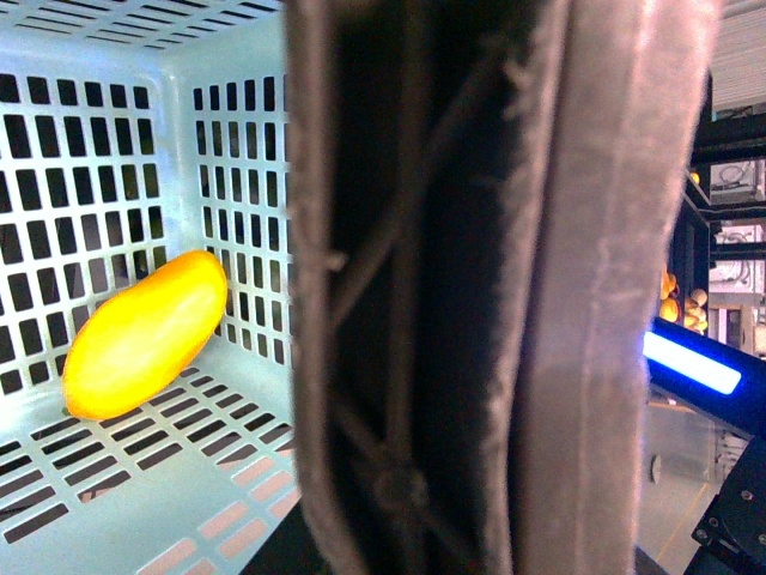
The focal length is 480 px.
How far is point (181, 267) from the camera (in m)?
0.305
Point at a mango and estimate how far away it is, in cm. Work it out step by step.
Location: (144, 337)
Edges: (112, 297), (176, 376)
Span in the image = √((176 - 112)² + (376 - 297)²) = 102 px
Actual span ≈ 6.1 cm
Distance = focal length × actual span / span in the image = 480 × 6.1 / 102 = 28.7 cm
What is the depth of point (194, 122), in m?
0.294
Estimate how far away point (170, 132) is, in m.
0.299
